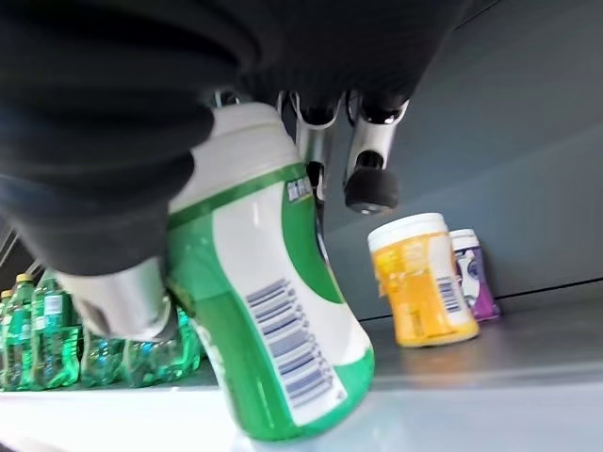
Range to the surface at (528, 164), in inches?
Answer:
The estimated depth of the surface at (528, 164) from the camera is 12.2 inches.
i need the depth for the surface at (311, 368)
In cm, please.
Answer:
The surface at (311, 368) lies at roughly 8.1 centimeters from the camera.
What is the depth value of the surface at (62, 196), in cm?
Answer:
From the lens, the surface at (62, 196) is about 5.0 centimeters away.
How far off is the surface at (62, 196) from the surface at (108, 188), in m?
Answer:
As the crow flies, the surface at (108, 188) to the surface at (62, 196) is 0.007 meters.
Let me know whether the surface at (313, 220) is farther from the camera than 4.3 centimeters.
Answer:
yes
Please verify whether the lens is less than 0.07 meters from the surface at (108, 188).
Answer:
yes
